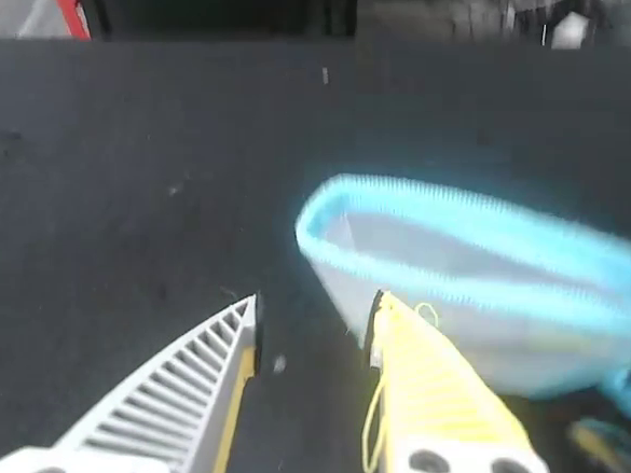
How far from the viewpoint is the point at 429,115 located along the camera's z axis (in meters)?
0.48

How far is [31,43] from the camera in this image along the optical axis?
563 mm

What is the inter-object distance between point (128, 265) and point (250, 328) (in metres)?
0.32

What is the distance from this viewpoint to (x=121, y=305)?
39.6cm

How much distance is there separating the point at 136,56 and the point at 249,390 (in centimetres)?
39.5

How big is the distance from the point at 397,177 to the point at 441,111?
92 millimetres

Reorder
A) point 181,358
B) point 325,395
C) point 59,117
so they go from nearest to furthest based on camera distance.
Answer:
point 181,358, point 325,395, point 59,117

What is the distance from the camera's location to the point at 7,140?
49.1 centimetres

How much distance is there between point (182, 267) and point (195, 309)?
41mm

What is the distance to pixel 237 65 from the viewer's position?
529mm

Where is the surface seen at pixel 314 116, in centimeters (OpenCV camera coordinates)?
(-0.1, -11.9, 48.6)

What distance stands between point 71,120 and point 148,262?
0.651 feet

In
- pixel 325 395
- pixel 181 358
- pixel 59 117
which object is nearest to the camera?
pixel 181 358

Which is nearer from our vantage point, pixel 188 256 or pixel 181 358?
pixel 181 358

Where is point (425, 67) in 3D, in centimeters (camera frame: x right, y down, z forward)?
(11.5, -17.7, 51.2)

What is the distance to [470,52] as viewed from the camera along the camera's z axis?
1.701 ft

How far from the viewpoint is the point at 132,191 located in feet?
1.48

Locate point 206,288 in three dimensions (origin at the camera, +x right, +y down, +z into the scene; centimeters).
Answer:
(-8.9, 4.2, 39.8)

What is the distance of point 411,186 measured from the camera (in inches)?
17.32

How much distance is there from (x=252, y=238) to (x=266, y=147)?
102 mm

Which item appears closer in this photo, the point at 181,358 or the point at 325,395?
the point at 181,358

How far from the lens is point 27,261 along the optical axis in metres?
0.42

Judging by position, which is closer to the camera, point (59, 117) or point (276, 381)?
point (276, 381)
